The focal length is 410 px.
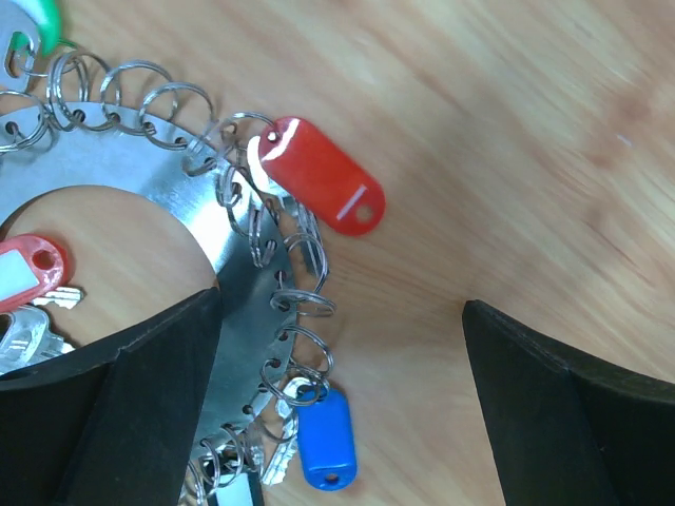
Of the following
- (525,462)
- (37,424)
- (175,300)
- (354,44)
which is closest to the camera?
(37,424)

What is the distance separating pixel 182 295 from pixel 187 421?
0.049 m

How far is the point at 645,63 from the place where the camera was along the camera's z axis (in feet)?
0.430

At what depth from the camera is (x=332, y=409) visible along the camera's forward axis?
0.510 ft

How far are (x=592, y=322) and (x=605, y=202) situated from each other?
0.146 ft

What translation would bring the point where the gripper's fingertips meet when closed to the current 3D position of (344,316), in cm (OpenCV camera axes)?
(0.1, 0.4, 0.3)

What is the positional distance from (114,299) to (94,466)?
0.290ft

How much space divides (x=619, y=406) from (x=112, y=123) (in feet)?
0.507

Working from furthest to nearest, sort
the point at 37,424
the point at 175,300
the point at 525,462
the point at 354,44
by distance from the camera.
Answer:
the point at 175,300 > the point at 354,44 > the point at 525,462 > the point at 37,424

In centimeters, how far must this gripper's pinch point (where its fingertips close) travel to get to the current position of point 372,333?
1.6

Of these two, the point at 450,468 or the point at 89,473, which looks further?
the point at 450,468

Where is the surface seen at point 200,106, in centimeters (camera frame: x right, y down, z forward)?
(-4.7, -4.9, 13.5)

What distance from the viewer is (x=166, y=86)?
0.132m

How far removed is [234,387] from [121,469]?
7.1 cm

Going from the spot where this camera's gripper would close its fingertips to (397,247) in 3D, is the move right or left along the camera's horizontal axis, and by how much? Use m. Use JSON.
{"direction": "right", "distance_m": 0.019}

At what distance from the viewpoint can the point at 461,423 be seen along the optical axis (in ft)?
0.534

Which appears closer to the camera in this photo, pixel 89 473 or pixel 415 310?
pixel 89 473

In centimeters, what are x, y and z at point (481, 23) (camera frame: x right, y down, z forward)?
(4.3, -7.4, 12.9)

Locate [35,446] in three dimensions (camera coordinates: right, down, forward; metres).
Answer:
(-0.047, 0.029, 0.062)

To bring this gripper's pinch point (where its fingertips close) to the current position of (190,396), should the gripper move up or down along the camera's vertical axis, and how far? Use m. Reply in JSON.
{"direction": "down", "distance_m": 0.023}

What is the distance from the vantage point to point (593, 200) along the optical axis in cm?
14.2

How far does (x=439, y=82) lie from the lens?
0.133 m

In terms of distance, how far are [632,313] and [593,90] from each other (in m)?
0.082

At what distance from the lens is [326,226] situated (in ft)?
0.474

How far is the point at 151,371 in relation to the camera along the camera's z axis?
9.6 cm

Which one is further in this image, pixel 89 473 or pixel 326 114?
pixel 326 114

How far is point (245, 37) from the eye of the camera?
130 mm
